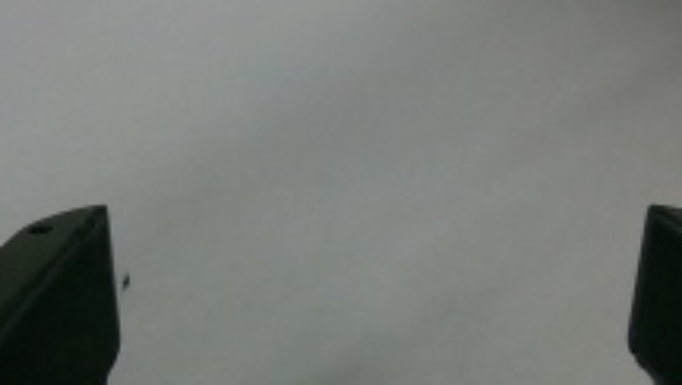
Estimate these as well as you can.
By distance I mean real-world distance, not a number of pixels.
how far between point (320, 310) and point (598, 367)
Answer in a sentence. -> It comes to 0.062 m.
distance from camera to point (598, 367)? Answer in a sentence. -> It's roughly 0.149 m from the lens.
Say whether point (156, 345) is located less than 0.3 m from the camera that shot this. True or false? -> true
